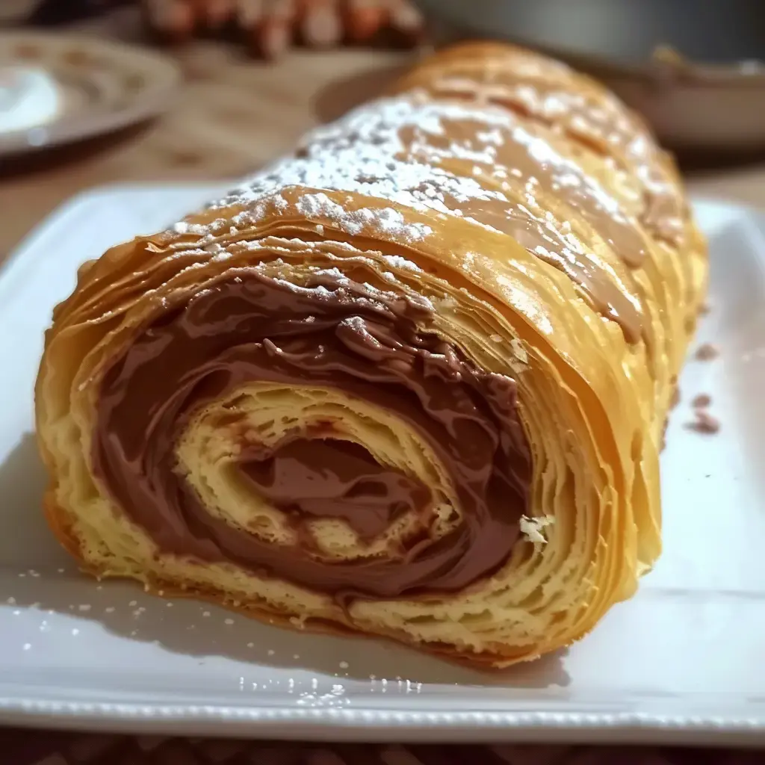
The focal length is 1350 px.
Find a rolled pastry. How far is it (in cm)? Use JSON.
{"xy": [394, 370], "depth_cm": 22.4}
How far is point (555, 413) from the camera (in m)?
0.221
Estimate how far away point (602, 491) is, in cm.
22.4
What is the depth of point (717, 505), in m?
0.268
